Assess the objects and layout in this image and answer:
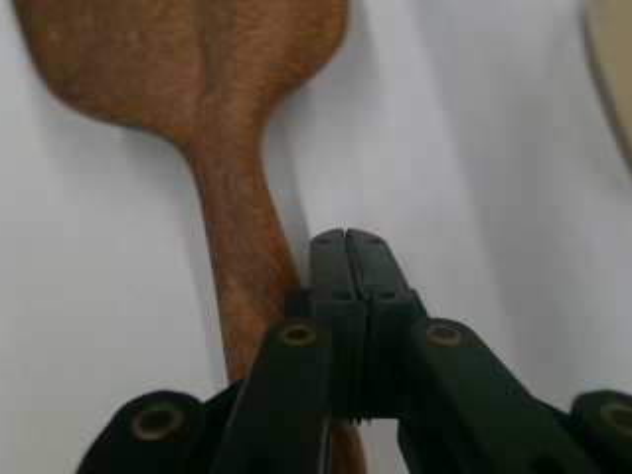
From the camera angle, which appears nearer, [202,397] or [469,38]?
[202,397]

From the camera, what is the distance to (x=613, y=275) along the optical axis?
128 millimetres

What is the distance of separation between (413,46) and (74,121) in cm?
11.0

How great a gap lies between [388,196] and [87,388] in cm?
10.2

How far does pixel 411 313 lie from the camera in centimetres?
7.7

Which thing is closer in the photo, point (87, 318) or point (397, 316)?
point (397, 316)

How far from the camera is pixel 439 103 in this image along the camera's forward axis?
0.135 meters

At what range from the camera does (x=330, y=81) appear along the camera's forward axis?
0.444 ft

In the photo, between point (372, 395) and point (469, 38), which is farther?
point (469, 38)

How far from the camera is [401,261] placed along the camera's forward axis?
12.7 centimetres

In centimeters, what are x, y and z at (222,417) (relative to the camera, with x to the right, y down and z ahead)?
(-1.3, 2.6, 6.1)

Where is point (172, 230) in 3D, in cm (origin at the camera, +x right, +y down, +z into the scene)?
(-4.3, -0.2, 12.7)

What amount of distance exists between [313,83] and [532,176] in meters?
0.073

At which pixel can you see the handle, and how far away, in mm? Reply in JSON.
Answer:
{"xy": [239, 247], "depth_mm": 89}

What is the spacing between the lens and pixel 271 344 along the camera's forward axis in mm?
67

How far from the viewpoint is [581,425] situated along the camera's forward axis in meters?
0.056

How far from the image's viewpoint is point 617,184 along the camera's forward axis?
0.434 ft

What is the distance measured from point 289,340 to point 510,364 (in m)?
0.083
